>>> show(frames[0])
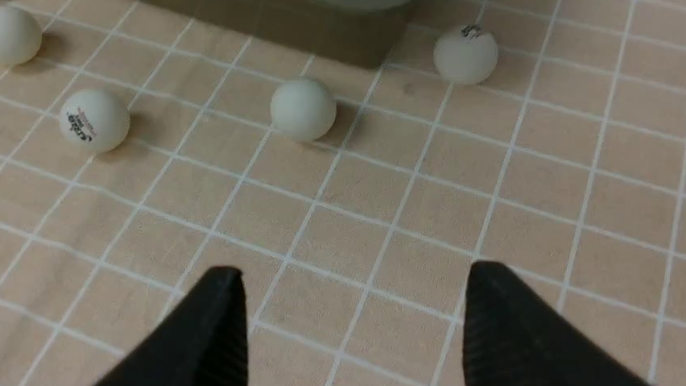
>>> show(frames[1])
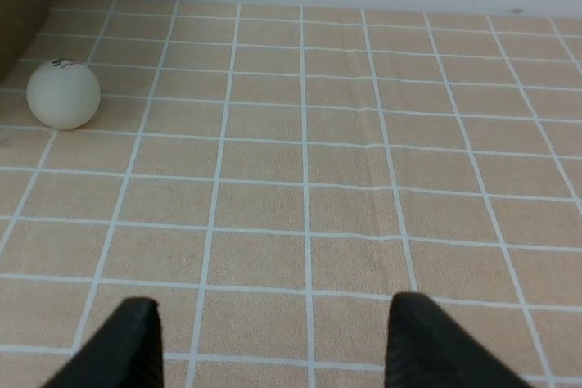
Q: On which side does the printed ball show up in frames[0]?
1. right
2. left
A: 1
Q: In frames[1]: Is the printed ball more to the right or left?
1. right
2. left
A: 2
